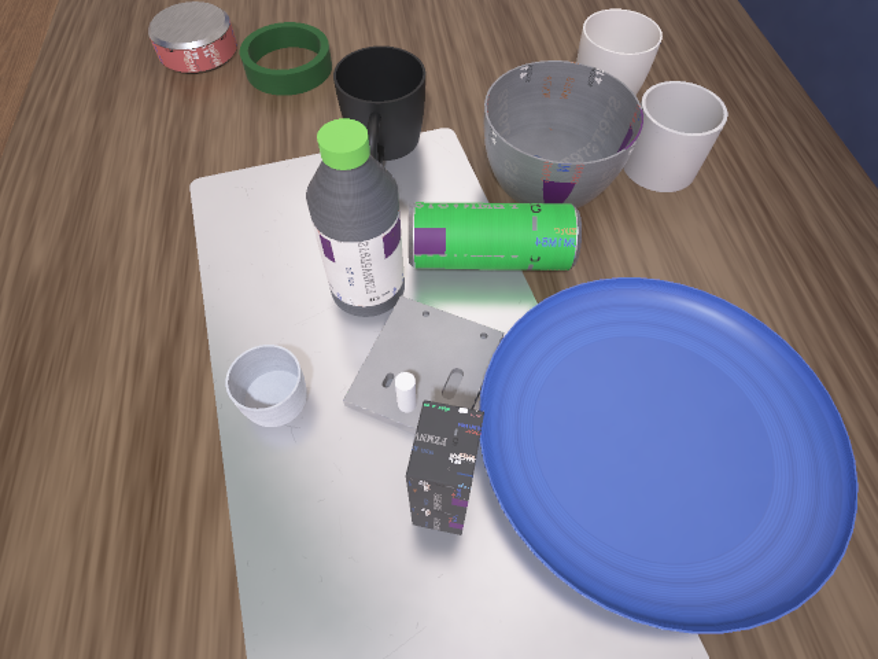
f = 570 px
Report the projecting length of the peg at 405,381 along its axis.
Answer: 3.6 centimetres
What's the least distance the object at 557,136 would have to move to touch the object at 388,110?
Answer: 5.6 centimetres
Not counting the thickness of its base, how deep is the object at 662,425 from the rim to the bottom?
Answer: 2.3 centimetres
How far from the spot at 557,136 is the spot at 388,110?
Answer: 17.3 centimetres
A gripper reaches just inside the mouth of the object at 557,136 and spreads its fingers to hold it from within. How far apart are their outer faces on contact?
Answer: 13.0 centimetres
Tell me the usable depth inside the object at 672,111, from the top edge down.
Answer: 6.4 centimetres
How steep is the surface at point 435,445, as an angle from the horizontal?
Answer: 0°
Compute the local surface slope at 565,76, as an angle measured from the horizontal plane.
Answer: 87°
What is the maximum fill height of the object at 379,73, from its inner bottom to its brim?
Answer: 6.7 centimetres
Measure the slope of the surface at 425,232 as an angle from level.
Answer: 35°
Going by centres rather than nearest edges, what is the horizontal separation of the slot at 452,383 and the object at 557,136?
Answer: 24.8 centimetres
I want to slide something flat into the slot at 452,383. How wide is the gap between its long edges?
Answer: 1.0 centimetres
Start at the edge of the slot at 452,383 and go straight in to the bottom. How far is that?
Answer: 0.7 centimetres
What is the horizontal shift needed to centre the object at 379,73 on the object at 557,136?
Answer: 16.3 centimetres
